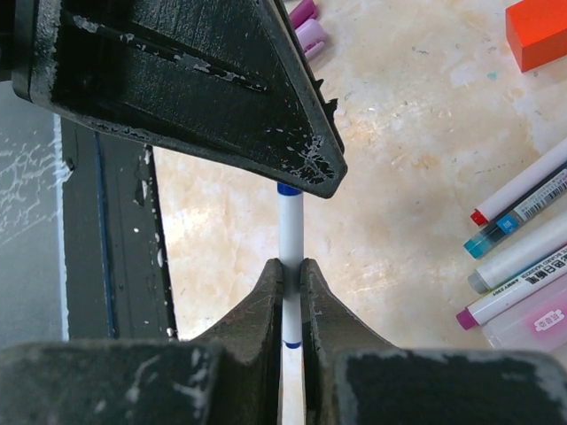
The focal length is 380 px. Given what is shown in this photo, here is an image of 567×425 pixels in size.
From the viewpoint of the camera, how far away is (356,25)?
259 millimetres

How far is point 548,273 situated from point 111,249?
32.5 centimetres

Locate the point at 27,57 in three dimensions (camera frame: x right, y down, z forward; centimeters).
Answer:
(-5.9, -3.6, 9.1)

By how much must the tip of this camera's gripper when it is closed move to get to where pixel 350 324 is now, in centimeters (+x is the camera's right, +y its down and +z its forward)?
(1.0, 0.3, -6.4)

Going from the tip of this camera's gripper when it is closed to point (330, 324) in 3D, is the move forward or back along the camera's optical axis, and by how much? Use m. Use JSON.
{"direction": "back", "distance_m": 0.065}

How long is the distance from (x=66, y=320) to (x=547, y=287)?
37.2cm

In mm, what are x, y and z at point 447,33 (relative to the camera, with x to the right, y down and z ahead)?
(99, -108, 225)

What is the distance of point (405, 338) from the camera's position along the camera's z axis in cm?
20.5

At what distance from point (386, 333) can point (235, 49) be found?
0.172 meters

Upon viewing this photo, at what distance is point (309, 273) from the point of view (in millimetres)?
124

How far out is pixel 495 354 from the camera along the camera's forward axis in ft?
0.108

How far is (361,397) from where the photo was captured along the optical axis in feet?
0.102

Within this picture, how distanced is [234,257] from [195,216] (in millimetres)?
52

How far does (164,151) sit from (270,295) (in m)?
0.263

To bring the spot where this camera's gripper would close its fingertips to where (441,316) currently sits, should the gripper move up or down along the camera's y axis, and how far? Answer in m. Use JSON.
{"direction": "down", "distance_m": 0.034}

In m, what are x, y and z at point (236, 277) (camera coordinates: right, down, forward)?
(-0.032, 0.046, 0.272)

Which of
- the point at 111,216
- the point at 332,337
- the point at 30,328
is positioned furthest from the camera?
the point at 30,328

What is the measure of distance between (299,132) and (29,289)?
0.393m

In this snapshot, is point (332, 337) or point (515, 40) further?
point (515, 40)

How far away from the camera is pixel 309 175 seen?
113 millimetres

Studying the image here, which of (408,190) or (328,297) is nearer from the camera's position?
(328,297)

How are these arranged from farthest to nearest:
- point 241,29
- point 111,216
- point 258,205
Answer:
point 111,216
point 258,205
point 241,29

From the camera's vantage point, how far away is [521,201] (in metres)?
0.184

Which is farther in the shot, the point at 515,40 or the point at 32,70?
the point at 515,40

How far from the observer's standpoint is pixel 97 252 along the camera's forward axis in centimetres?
34.6

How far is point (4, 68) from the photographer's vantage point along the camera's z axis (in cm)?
9.3

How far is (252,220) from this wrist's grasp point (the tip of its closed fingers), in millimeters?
129
